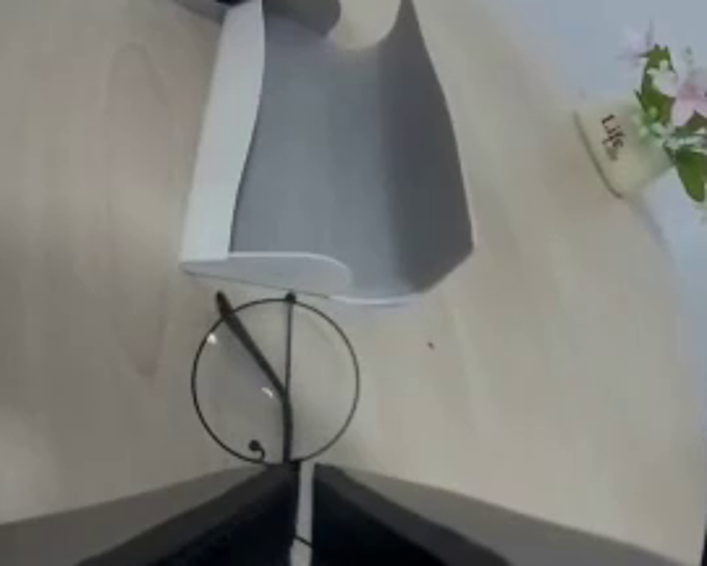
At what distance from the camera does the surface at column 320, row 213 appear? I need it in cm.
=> 16.7 cm
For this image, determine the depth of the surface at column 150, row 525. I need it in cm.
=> 6.4 cm
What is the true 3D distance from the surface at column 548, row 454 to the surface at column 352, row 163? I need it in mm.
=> 202 mm
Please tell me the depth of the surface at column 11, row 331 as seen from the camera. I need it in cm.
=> 9.2 cm
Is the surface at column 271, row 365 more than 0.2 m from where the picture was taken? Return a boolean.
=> false
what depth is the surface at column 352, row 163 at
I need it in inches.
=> 7.3 in
